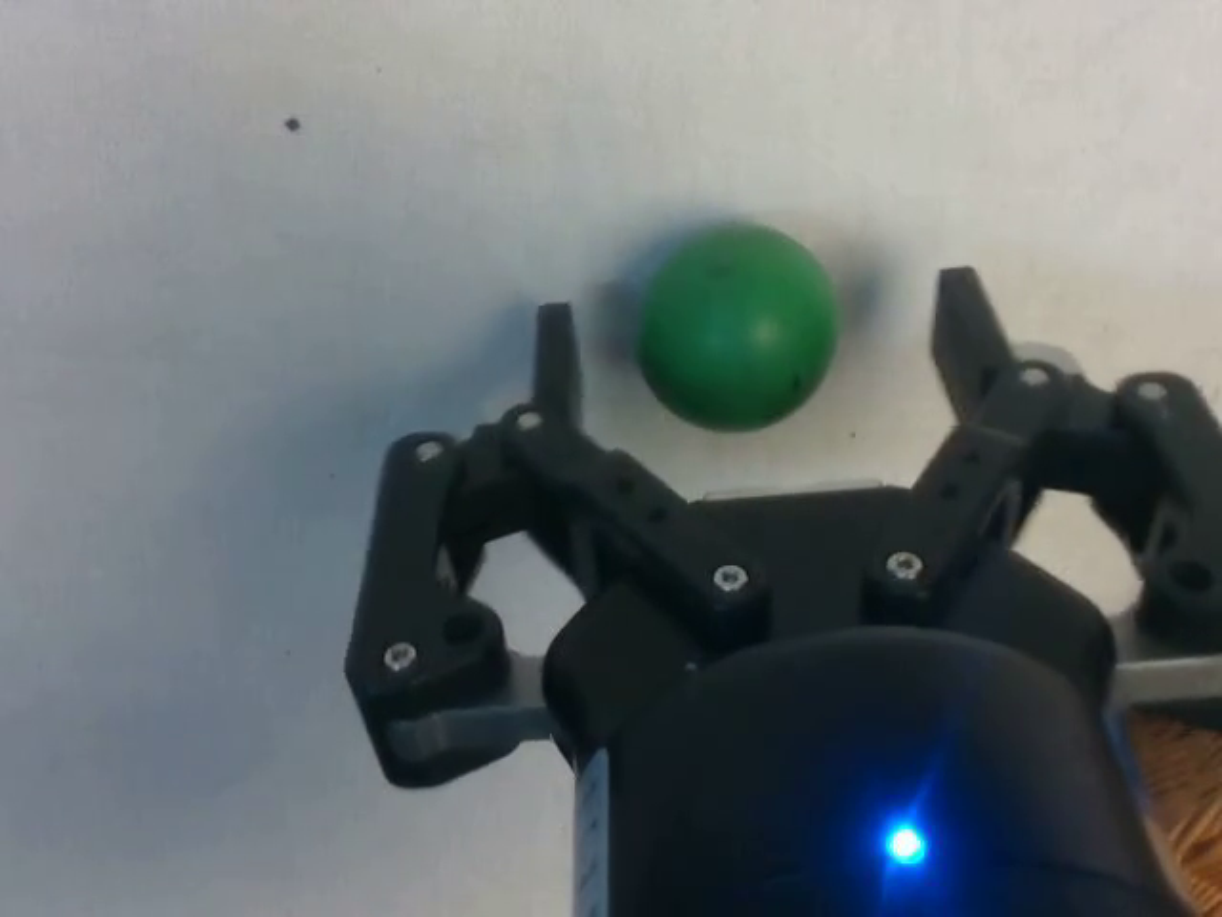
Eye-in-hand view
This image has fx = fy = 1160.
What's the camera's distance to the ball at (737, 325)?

229 millimeters

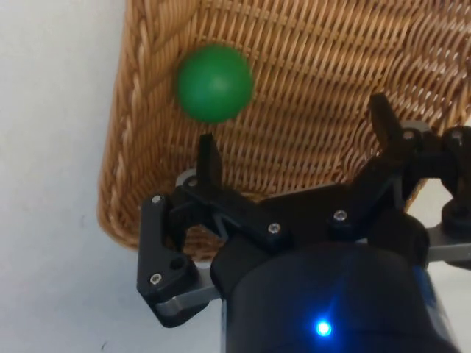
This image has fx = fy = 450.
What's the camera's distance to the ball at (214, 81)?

249 millimeters

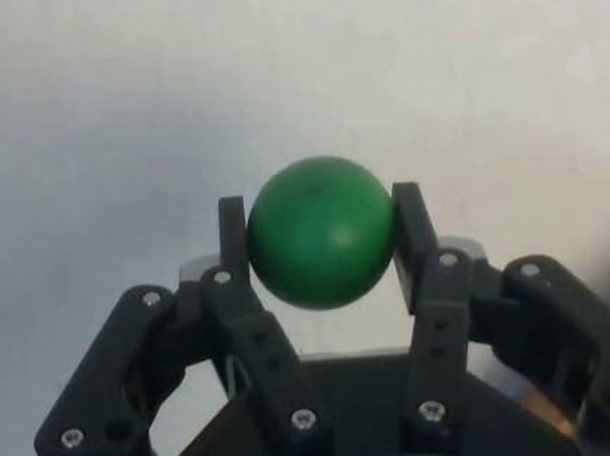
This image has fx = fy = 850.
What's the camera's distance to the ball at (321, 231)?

198 millimeters

